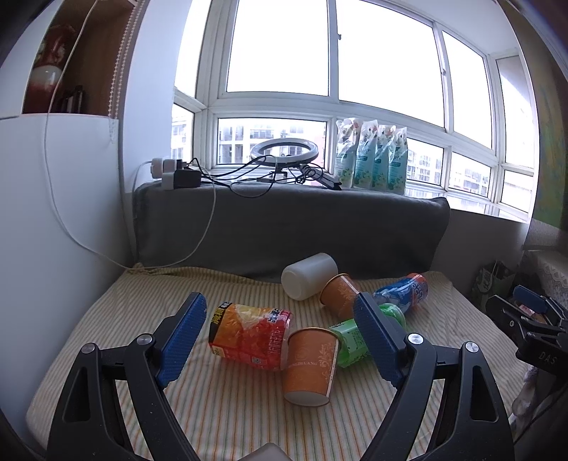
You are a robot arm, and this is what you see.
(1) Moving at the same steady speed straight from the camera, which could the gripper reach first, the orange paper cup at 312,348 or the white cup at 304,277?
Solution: the orange paper cup
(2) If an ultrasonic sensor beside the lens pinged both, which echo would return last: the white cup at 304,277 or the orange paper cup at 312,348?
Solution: the white cup
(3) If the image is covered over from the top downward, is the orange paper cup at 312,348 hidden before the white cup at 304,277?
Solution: no
